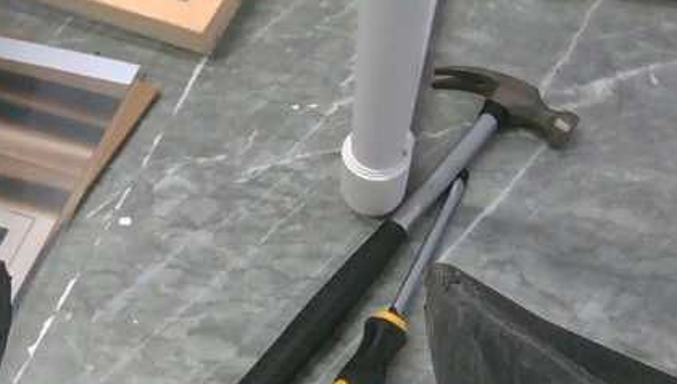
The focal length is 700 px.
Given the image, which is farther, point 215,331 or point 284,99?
point 284,99

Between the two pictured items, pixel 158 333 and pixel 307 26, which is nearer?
pixel 158 333

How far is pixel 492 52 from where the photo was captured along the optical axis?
444 mm

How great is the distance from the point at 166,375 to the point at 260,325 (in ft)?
0.173

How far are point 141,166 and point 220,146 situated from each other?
0.048 metres

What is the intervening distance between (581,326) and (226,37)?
0.884 ft

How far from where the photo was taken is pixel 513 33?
451mm

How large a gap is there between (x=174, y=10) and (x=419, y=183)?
0.186 metres

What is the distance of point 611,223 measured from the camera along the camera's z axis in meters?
0.383

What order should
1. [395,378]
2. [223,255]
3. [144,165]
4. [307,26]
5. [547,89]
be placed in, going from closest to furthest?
[395,378]
[223,255]
[144,165]
[547,89]
[307,26]

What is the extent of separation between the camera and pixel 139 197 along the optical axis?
391 mm

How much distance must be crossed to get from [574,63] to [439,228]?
14.5cm

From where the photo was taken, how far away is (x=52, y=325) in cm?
35.1

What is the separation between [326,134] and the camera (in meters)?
0.413

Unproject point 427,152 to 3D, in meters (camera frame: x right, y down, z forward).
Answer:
(0.049, -0.022, 0.405)

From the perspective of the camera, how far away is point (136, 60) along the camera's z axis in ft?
1.452

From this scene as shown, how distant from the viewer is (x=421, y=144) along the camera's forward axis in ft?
1.336

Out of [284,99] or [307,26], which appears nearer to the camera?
[284,99]

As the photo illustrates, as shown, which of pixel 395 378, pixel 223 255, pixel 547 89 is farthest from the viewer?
pixel 547 89

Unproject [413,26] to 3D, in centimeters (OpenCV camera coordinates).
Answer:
(2.6, -6.1, 26.2)

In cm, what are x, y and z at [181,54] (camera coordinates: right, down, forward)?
(-10.3, -9.0, 44.6)

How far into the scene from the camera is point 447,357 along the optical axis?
13.4cm

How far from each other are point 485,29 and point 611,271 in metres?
0.170
